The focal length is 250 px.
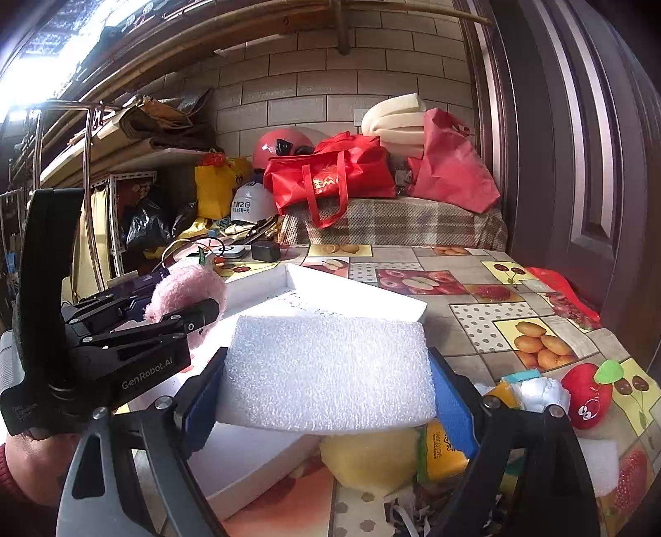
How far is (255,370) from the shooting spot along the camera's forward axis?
97mm

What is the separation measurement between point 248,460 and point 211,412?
101 millimetres

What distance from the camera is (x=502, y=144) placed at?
0.635 m

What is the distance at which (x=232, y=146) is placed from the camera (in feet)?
3.347

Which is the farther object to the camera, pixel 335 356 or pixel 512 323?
pixel 512 323

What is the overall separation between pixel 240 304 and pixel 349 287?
6.33 inches

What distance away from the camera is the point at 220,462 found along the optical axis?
0.136 meters

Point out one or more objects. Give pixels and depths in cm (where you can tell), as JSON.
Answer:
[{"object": "wide white foam block", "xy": [326, 371], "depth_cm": 9.9}, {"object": "red plush apple", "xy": [587, 397]}, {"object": "yellow tissue pack", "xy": [441, 450], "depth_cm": 11.5}, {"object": "yellow sponge", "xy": [372, 454], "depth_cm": 12.7}]

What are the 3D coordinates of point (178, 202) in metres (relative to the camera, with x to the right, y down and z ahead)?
(-0.640, -0.338, 0.929)

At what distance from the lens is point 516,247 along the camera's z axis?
664 millimetres

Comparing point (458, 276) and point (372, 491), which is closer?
point (372, 491)

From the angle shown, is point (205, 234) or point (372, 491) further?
point (205, 234)

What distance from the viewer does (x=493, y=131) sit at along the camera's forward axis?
2.148ft

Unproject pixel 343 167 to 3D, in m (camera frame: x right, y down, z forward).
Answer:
(0.045, -0.322, 0.679)

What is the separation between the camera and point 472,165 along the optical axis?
61.5 centimetres

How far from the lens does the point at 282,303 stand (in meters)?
0.370

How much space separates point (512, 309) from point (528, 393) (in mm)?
258

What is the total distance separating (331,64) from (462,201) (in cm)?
84.4
